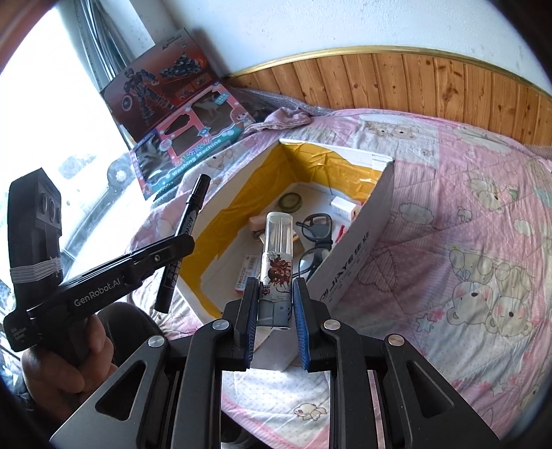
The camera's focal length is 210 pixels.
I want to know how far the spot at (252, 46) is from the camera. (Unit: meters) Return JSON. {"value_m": 0.562}
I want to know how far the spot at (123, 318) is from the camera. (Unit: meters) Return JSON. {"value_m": 0.278}
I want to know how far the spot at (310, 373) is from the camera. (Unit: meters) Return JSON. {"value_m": 0.228}
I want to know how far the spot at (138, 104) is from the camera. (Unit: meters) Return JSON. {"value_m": 0.629}
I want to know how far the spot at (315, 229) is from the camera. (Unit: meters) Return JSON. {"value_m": 0.366}
